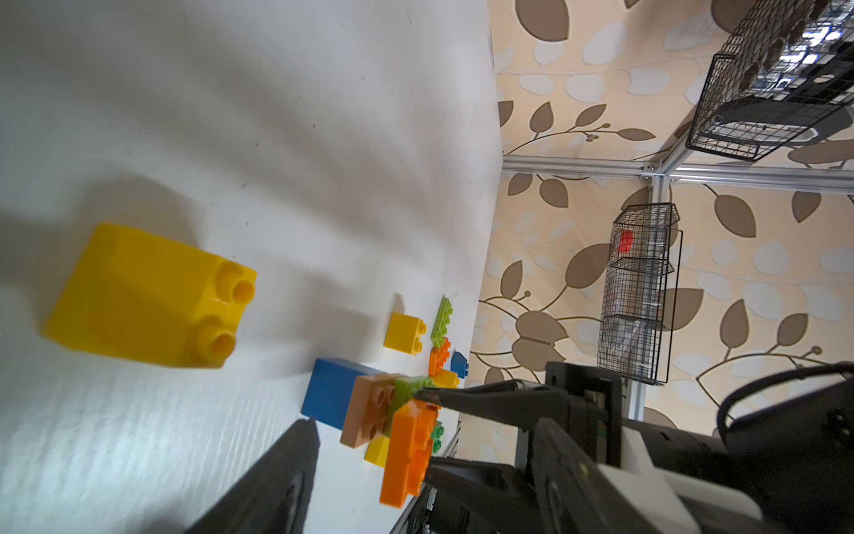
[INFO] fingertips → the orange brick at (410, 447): 1.8 in.
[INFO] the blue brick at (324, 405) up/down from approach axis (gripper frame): 2.4 in down.
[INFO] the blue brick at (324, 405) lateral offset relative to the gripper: 2.4 in left.
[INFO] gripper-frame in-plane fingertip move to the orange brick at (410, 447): 0.3 in left; 1.5 in down.
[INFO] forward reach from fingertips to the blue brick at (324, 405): 2.4 in.
